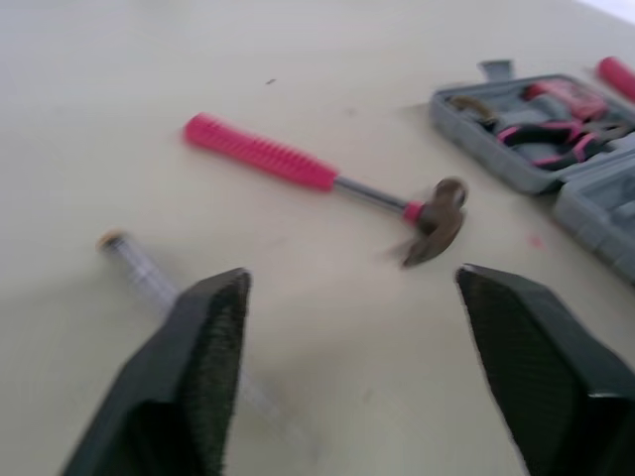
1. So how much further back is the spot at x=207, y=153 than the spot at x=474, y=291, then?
The spot at x=207, y=153 sits 140 mm further back.
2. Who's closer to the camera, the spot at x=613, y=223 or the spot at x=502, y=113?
The spot at x=613, y=223.
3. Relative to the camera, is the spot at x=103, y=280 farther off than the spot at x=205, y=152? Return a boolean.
false
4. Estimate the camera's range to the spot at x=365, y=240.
About 207 mm.
